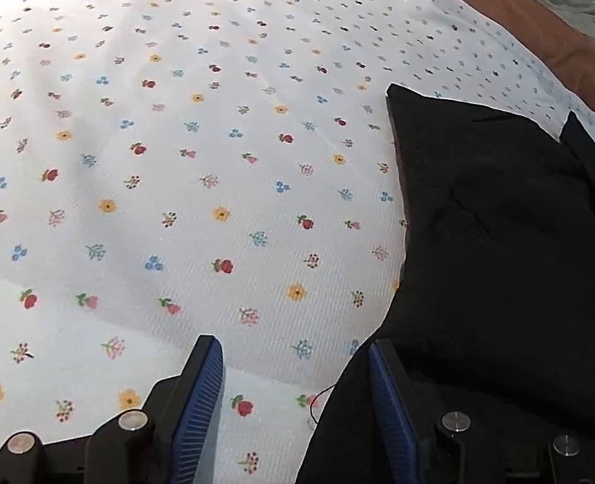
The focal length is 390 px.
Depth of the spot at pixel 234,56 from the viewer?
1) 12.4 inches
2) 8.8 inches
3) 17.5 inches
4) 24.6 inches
2

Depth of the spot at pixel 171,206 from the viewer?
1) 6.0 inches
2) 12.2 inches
1

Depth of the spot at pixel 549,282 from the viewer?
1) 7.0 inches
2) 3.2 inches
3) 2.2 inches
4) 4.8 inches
1

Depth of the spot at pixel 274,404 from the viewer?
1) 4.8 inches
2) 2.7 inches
1

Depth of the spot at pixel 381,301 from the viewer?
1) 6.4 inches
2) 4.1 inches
1

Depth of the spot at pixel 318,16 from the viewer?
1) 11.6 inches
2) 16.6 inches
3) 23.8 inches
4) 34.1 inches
1

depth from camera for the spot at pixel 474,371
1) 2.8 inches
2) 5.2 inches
2

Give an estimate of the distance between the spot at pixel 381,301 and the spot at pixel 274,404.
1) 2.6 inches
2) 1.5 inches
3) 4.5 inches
1

